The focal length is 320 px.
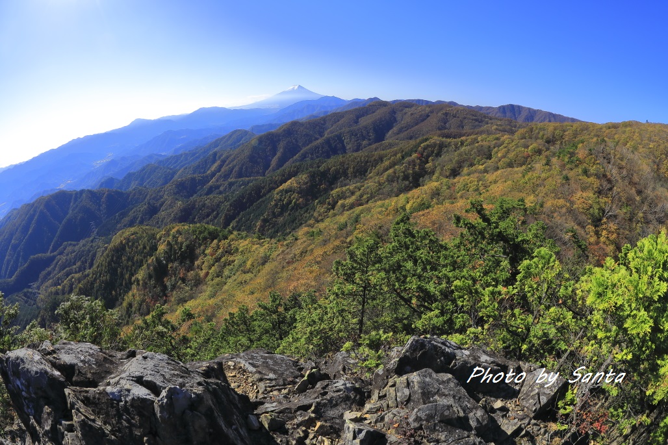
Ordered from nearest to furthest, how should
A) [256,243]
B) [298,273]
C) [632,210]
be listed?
[632,210] → [298,273] → [256,243]

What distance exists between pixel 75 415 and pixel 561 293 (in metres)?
12.3

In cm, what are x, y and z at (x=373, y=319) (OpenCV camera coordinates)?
(202, 494, 1645)

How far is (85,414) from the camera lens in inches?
249

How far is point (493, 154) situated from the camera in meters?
63.7

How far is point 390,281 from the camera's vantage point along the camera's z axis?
14977 mm

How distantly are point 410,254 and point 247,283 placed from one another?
1492 inches

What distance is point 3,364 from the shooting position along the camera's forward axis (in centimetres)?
754

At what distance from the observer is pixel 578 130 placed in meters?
59.2

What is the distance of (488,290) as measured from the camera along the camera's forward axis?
11.1m

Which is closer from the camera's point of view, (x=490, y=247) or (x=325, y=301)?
(x=490, y=247)

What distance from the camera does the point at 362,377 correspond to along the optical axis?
10414 millimetres

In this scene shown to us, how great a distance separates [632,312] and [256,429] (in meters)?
9.21

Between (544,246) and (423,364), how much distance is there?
843 cm

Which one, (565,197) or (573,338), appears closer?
(573,338)

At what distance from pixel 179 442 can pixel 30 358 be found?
3952mm

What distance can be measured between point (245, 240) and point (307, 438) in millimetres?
66855

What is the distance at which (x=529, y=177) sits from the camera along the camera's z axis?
39000mm

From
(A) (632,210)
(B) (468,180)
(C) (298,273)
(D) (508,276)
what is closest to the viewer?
(D) (508,276)

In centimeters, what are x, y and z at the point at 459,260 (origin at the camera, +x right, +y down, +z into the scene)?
(569, 172, 1479)

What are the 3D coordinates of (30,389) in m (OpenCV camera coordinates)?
(-6.44, 3.54, 6.89)

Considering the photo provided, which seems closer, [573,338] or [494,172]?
[573,338]

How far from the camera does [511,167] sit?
51094 mm
